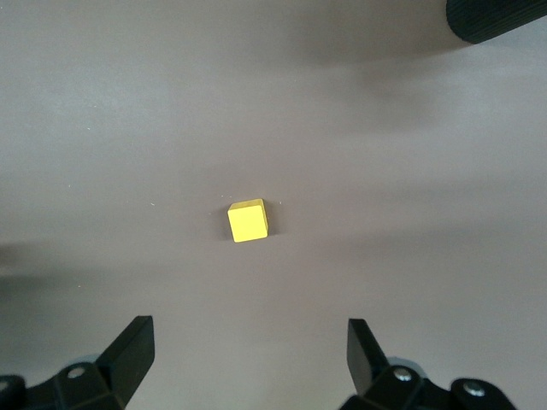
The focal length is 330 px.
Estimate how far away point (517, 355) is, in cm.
59.0
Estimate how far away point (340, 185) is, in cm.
51.5
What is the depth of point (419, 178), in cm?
51.4
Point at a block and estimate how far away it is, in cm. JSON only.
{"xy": [249, 220], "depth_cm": 47.5}
